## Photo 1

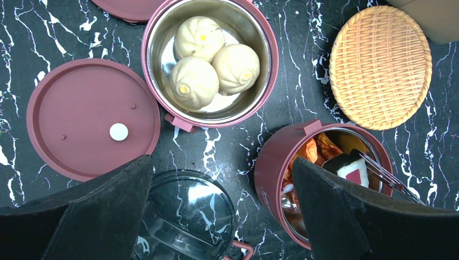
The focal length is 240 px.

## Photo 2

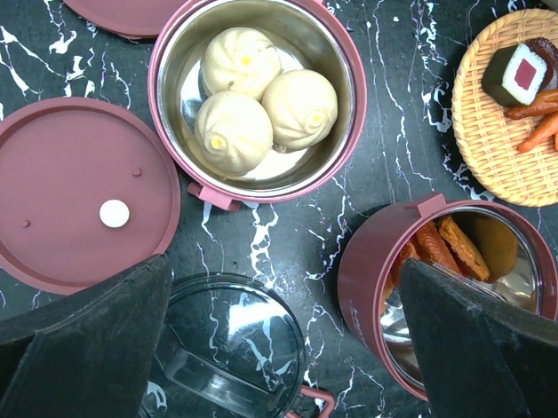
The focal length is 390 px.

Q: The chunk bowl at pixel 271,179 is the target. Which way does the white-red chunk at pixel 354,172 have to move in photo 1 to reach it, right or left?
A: left
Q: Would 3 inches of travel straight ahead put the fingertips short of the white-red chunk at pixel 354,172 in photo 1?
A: nope
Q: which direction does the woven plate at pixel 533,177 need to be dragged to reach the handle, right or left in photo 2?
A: left
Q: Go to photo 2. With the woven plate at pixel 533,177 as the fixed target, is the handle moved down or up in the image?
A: up
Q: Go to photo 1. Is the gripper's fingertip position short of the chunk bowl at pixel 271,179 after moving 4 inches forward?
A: nope
